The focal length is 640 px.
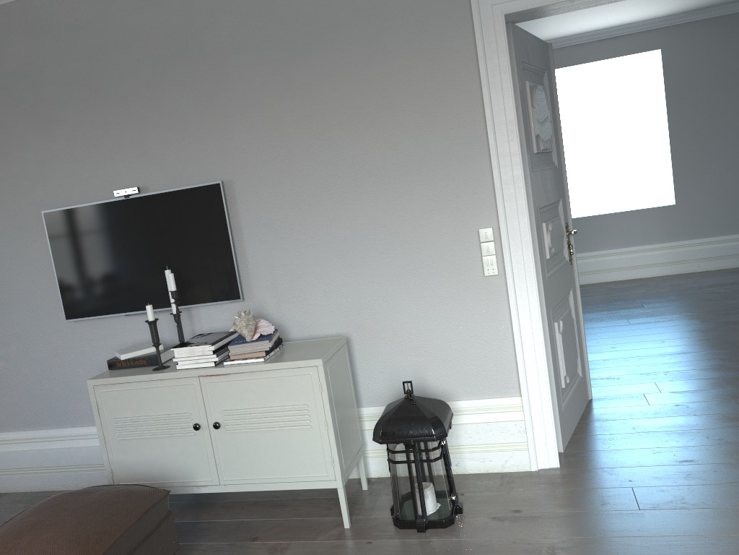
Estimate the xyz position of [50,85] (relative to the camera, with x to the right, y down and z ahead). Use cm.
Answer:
(-166, -98, 333)

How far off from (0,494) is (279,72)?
2928 mm

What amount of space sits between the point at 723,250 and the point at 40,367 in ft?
21.8

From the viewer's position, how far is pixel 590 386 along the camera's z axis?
3.80 meters

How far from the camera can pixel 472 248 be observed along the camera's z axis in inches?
117

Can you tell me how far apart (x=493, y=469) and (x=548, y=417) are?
1.19 feet

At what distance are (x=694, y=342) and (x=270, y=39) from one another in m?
3.56

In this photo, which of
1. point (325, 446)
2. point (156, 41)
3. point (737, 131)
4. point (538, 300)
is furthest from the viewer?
point (737, 131)

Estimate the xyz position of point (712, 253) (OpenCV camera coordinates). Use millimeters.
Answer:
(3742, -218, 6979)

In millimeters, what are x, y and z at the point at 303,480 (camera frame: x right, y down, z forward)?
(-285, 893, 2766)

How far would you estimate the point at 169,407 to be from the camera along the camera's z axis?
2862mm

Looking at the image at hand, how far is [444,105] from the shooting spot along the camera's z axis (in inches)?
114

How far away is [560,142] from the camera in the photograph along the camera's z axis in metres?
3.61

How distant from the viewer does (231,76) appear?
310 cm

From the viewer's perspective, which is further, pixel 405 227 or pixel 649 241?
pixel 649 241

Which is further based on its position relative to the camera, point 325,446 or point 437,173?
point 437,173

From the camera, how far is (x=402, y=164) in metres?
2.97

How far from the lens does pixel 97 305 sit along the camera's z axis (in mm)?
3427

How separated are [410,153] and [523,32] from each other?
2.75 ft

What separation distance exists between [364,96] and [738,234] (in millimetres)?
5650

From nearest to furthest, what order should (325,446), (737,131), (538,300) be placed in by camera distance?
1. (325,446)
2. (538,300)
3. (737,131)

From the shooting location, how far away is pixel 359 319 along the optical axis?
314 cm

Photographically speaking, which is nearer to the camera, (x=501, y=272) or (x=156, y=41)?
(x=501, y=272)
